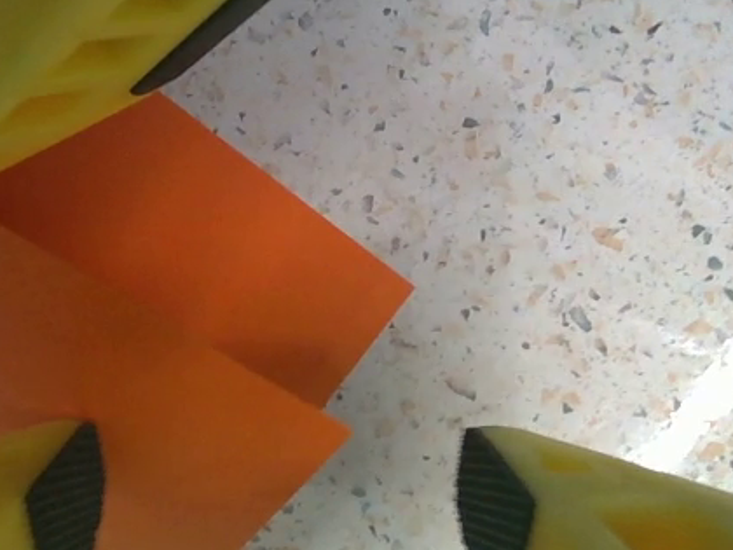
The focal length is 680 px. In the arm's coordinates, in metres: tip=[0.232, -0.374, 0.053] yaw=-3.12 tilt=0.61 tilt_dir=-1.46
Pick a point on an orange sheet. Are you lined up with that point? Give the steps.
Orange sheet: at (143, 199)
Spot straight below the gripper: (293, 414)
Offset right in the image ≈ -0.031 m
Offset up in the image ≈ 0.043 m
Image right, in the arm's axes = (cos(yaw), sin(yaw)) = (cos(-3.12), sin(-3.12)) = (-1.000, -0.022)
Image up, in the arm's axes = (-sin(yaw), cos(yaw)) = (0.022, -1.000)
Move = offset right * image right + offset up * image up = -0.031 * (-1.000, -0.022) + 0.043 * (0.022, -1.000) = (0.032, -0.042) m
New position = tip + move = (0.232, -0.374) + (0.032, -0.042) = (0.264, -0.416) m
Distance to move = sqrt(0.032^2 + (-0.042)^2) = 0.053 m
Lined up (within 0.02 m)? 0.053 >= 0.02, so no
